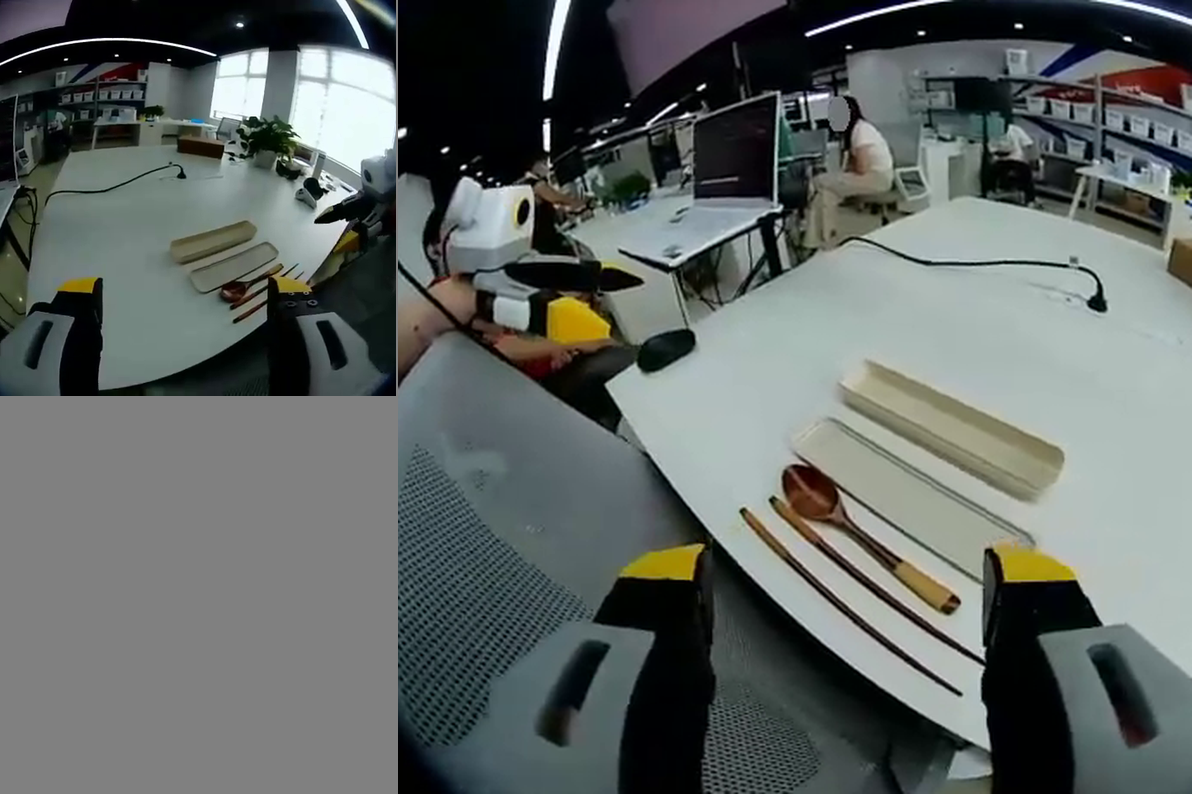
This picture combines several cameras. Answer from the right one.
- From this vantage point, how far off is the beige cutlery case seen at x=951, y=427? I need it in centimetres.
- 33.3 cm
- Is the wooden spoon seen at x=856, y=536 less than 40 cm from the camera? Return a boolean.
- True
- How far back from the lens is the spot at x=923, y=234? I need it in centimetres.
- 75.9 cm
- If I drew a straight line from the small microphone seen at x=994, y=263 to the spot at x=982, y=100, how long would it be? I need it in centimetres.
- 434.3 cm
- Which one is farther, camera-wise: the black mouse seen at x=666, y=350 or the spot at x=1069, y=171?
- The spot at x=1069, y=171
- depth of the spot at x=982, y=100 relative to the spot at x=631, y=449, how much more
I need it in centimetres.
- 240.2 cm
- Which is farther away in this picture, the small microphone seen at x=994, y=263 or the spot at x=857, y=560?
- The small microphone seen at x=994, y=263
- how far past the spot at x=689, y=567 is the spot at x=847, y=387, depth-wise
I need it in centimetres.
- 30.8 cm
